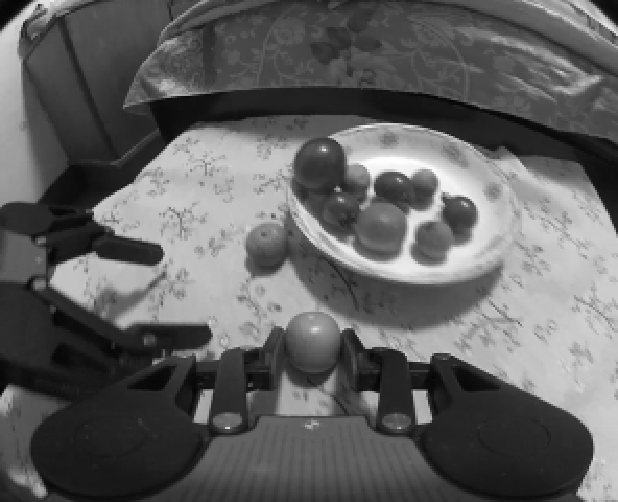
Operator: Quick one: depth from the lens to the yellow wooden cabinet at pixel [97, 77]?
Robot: 0.473 m
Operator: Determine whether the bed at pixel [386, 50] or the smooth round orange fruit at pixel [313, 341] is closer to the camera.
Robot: the smooth round orange fruit
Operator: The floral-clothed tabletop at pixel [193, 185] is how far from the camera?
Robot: 0.287 m
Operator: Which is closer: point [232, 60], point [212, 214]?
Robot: point [212, 214]
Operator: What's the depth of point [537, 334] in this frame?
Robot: 0.149 m
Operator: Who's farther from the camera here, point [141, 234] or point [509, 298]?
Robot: point [141, 234]
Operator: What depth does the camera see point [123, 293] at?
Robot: 0.214 m
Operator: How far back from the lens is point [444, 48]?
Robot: 0.209 m
